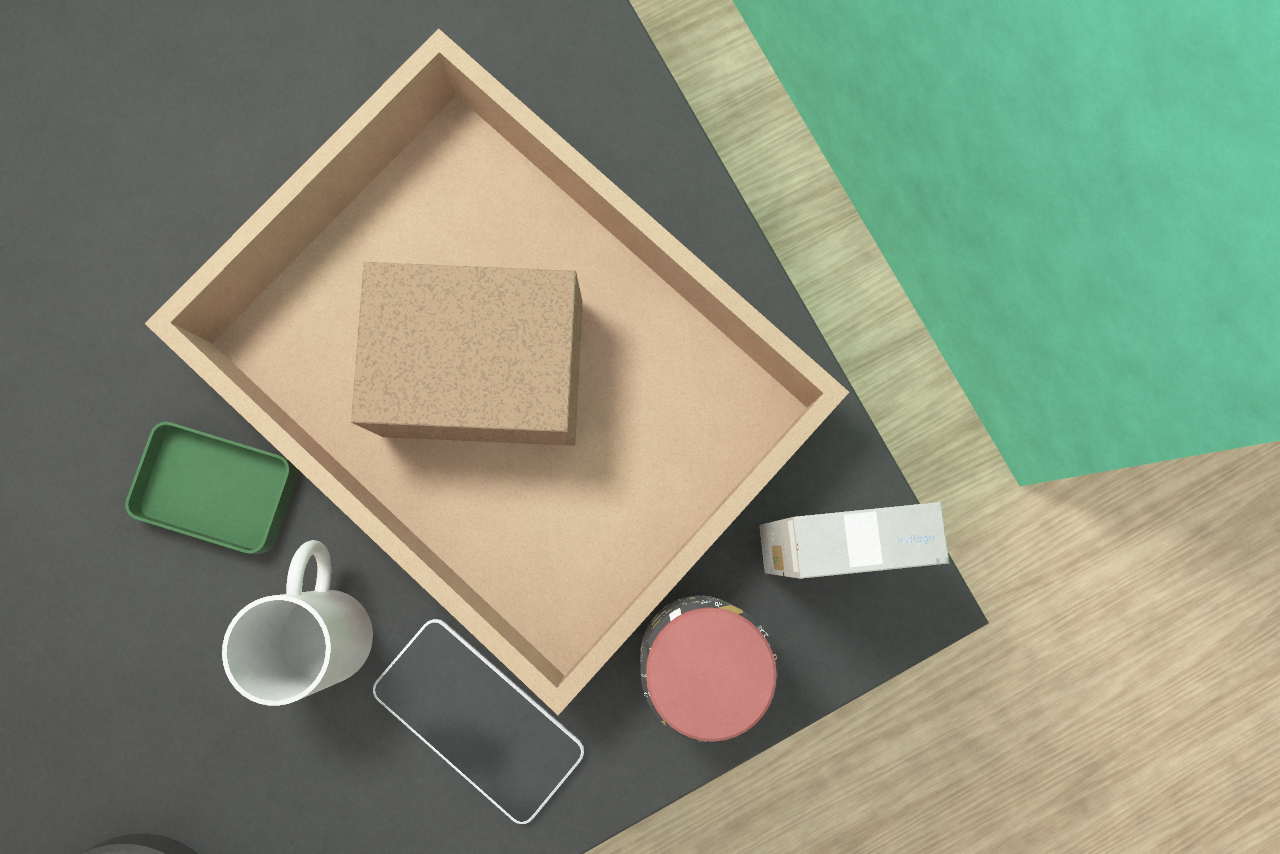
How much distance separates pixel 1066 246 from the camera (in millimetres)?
1062

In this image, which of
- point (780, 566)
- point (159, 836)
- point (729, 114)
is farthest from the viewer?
point (729, 114)

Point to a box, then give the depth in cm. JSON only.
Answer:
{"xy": [855, 541], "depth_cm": 60.9}

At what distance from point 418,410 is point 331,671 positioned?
18.3 cm

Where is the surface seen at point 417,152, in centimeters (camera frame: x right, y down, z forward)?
(-17.7, -21.9, 81.5)

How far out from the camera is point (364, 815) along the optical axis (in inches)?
29.75

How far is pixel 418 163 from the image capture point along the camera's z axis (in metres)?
0.814

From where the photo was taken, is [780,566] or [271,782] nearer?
[780,566]

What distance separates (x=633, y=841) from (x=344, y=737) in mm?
798

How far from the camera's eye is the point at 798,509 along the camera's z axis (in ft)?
2.573

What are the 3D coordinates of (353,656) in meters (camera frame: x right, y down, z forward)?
(-0.203, 0.162, 0.724)

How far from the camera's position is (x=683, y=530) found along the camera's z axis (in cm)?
77.9

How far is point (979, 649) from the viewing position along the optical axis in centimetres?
148.0

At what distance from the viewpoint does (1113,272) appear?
1.006m

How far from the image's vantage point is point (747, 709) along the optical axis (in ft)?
2.114

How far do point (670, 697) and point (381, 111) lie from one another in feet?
1.516

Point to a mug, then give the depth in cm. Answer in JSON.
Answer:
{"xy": [293, 640], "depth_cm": 76.7}

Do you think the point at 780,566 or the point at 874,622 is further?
the point at 874,622

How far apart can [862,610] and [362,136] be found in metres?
0.512
